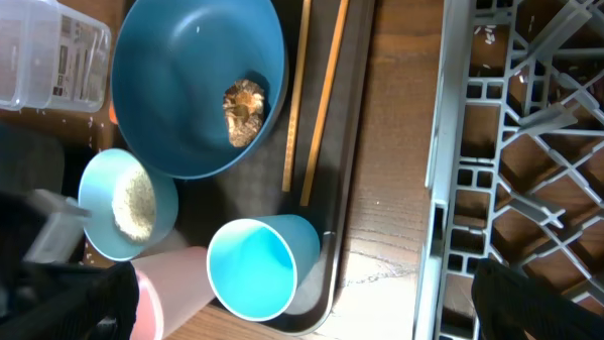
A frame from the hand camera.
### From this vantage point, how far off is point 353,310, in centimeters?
The depth is 30.3 centimeters.

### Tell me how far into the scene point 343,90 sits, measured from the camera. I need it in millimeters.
Point 343,90 sits about 296 millimeters away.

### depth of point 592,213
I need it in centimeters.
22.7 centimeters.

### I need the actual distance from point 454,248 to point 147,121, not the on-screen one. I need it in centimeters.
About 32.6 centimeters.

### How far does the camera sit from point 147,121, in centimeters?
Its depth is about 35.6 centimeters.

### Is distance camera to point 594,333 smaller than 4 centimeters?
no

